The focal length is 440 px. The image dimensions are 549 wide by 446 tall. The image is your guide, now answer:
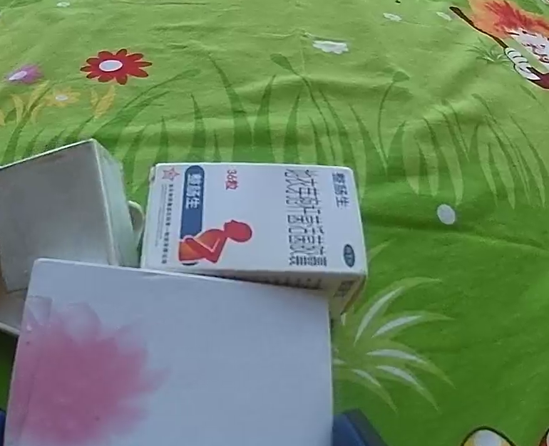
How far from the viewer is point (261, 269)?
125 mm

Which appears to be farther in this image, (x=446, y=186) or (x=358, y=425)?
(x=446, y=186)

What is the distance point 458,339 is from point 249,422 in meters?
0.100

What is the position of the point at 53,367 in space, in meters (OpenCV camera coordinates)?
(-0.055, 0.036, 0.096)

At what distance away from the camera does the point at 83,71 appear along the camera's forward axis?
0.737 ft

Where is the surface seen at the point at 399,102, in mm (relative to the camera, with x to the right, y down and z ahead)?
(71, -67, 230)

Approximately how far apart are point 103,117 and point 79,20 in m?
0.109

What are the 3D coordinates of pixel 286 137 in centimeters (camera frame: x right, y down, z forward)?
(0.6, -4.0, 20.5)

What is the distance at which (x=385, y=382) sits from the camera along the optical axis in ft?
0.495

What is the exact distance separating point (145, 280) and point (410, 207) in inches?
4.97

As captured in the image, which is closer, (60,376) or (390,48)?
(60,376)

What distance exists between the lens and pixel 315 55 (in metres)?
0.245

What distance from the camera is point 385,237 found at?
0.183 m

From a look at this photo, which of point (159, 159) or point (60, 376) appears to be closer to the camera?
point (60, 376)

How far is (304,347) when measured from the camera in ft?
0.394

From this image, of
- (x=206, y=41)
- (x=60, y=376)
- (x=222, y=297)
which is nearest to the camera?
(x=60, y=376)

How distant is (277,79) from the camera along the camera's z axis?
22.8 cm

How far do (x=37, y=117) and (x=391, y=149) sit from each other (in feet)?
0.592

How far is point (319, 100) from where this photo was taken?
223 millimetres

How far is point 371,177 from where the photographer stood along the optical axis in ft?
0.654

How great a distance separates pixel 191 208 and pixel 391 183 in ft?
0.341

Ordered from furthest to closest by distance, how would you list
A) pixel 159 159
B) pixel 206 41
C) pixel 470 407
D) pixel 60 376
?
pixel 206 41
pixel 159 159
pixel 470 407
pixel 60 376

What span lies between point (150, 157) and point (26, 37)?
154mm
